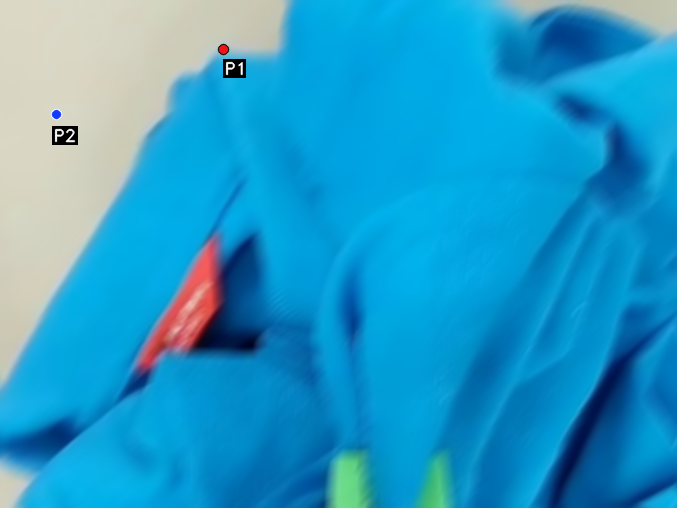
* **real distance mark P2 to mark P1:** 8.3 cm.
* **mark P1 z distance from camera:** 34.9 cm.
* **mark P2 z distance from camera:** 35.3 cm.
